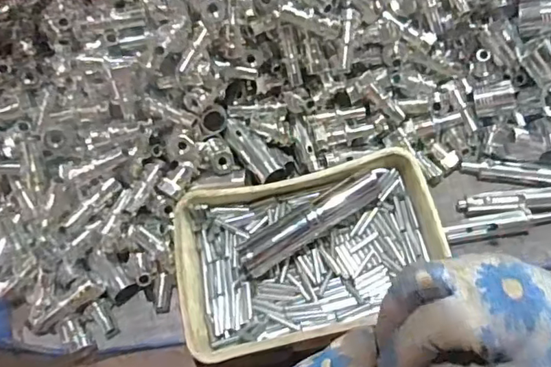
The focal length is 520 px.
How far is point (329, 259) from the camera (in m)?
0.396
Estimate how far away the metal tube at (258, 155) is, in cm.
44.6
